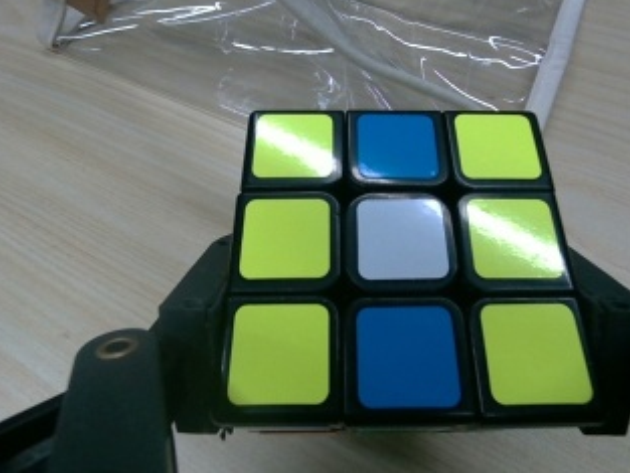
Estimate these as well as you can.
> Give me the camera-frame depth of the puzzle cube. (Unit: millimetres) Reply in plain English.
64mm from the camera.
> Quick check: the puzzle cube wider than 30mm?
Yes.
